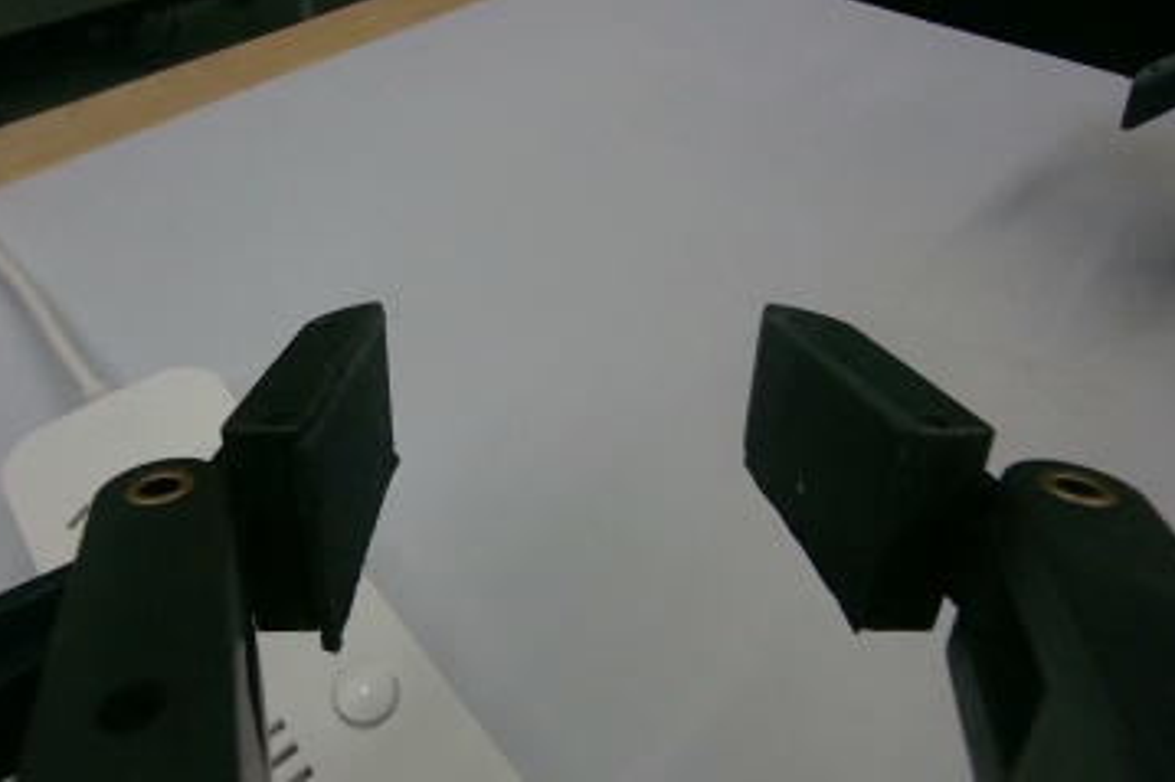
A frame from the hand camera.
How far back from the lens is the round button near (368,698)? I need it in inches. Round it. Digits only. 7
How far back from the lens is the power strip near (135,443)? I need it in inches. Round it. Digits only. 8
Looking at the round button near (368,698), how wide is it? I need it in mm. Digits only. 15
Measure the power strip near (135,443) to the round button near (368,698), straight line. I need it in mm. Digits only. 109
